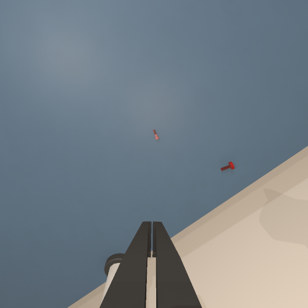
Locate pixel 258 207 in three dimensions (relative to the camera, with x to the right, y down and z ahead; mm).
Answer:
(404, 206, 733)

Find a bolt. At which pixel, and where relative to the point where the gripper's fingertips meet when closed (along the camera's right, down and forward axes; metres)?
(156, 134), offset (0.006, -0.102, 0.277)

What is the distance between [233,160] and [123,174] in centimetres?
27.5

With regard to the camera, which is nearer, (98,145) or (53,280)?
(98,145)

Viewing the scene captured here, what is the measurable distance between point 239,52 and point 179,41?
0.13m

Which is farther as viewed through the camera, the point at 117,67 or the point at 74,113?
the point at 74,113

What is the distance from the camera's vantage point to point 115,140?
44.7cm

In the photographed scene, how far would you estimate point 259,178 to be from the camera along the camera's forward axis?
47.6cm

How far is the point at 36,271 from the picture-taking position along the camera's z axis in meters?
0.57

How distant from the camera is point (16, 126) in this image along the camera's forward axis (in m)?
0.44

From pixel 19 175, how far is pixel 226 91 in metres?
0.54

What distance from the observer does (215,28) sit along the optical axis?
377 millimetres

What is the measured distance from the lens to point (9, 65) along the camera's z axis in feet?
1.30

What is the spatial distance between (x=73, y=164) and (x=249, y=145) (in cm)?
42.9

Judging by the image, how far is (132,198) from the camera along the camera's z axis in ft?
1.62

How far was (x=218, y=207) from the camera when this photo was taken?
0.88m

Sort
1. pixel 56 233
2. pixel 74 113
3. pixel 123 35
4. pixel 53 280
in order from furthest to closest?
pixel 53 280 > pixel 56 233 > pixel 74 113 > pixel 123 35

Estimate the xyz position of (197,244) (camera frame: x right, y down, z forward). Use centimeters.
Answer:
(18.4, 38.0, 79.5)
